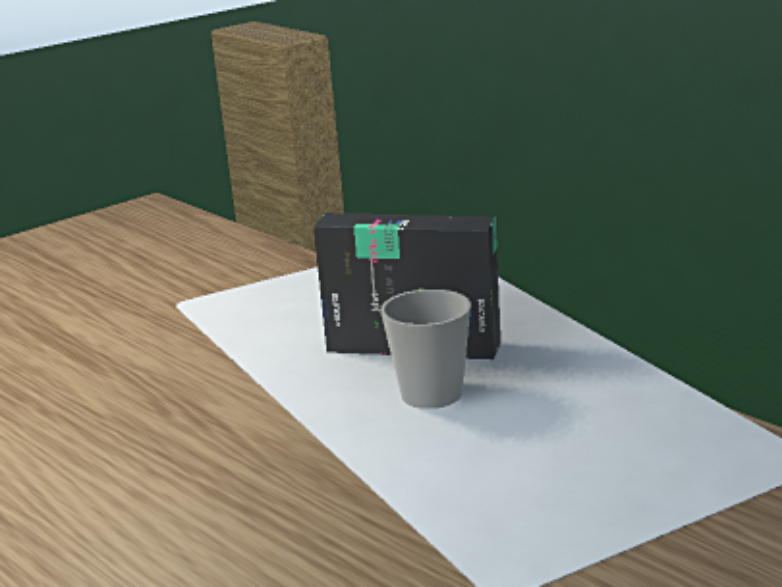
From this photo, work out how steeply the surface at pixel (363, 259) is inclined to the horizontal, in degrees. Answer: 90
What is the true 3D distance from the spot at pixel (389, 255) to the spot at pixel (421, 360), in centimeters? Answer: 12.9
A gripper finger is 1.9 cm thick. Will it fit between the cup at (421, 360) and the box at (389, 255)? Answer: yes
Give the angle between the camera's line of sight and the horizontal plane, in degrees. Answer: 23
